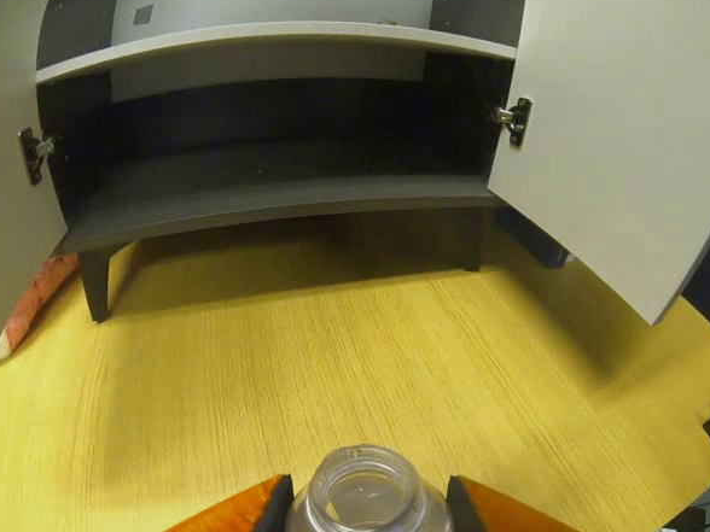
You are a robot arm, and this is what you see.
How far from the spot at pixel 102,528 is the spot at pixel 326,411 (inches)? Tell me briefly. Straight line: 8.3 inches.
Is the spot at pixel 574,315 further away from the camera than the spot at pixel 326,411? Yes
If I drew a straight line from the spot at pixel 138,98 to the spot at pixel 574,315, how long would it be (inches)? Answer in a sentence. They're about 26.5 inches apart.
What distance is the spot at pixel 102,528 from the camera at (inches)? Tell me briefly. 6.5 inches from the camera.
